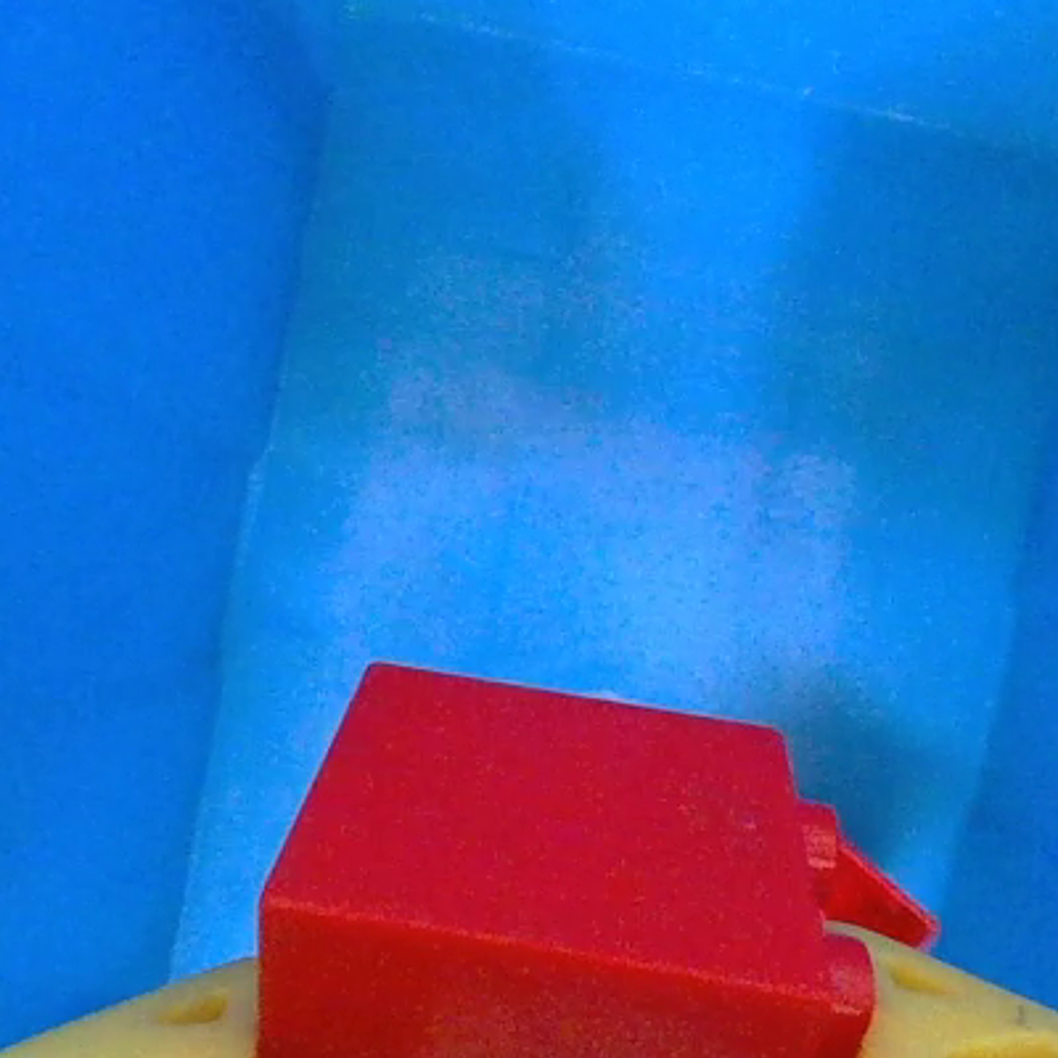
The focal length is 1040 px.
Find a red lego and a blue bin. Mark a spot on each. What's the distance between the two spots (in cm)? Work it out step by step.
Red lego: pixel (562, 998), depth: about 6.9 cm
Blue bin: pixel (850, 363), depth: about 16.7 cm
Offset in the image plane: about 8.4 cm
Depth offset = 16.7 - 6.9 = 9.8 cm
Straight-line distance = sqrt(offset in the image plane^2 + depth offset^2) = sqrt(8.4^2 + 9.8^2) = 12.9 cm
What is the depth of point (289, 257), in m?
0.16
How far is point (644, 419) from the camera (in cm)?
16.8
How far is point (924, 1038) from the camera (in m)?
0.07
